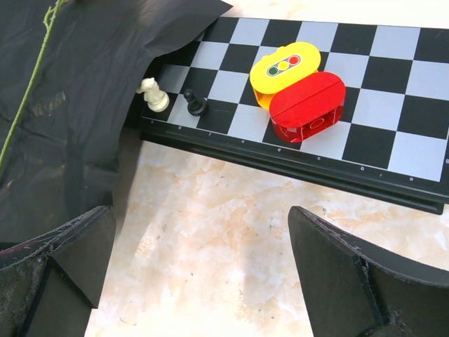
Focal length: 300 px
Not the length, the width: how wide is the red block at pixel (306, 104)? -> Around 0.064 m.
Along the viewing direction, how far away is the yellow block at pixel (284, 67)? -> Around 0.267 m.
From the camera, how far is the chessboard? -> Around 0.248 m.
